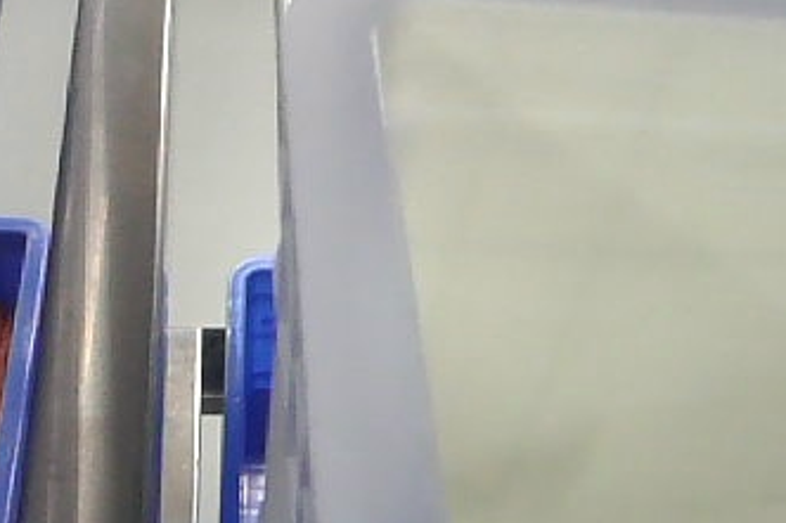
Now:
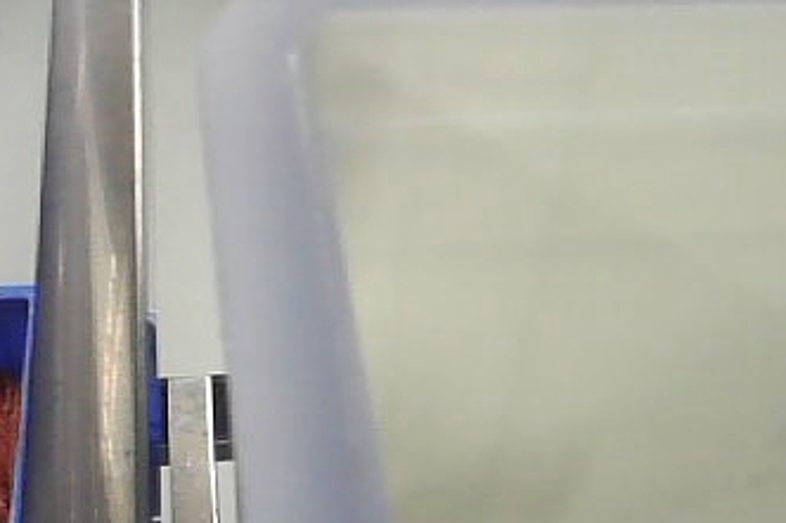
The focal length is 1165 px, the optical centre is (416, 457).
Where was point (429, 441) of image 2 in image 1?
[454, 407]
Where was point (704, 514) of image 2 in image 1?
[708, 504]
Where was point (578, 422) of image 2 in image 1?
[602, 401]
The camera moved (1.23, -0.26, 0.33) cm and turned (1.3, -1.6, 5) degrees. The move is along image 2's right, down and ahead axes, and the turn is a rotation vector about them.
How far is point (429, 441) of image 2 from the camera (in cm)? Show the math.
Same point in image 1: (454, 407)
Lens distortion: small
Without the rotation = (454, 407) rotated by (-1.3, 1.6, -5) degrees = (483, 429)
Shift in x = 483 - 429 = 54 px
Pixels from centre = 483 - 416 = 67 px
Depth = (focal length · move right - pixels from centre · move ahead) / shift = (1165 · 1.23 - 67 · 0.33) / 54 = (1432.95 - 22.11) / 54 = 1410.84 / 54 = 26.1 cm
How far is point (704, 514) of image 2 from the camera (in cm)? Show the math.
Same point in image 1: (708, 504)
Lens distortion: small
Without the rotation = (708, 504) rotated by (-1.3, 1.6, -5) degrees = (747, 504)
Shift in x = 747 - 704 = 43 px
Pixels from centre = 747 - 416 = 331 px
Depth = (focal length · move right - pixels from centre · move ahead) / shift = (1165 · 1.23 - 331 · 0.33) / 43 = (1432.95 - 109.23) / 43 = 1323.72 / 43 = 30.8 cm
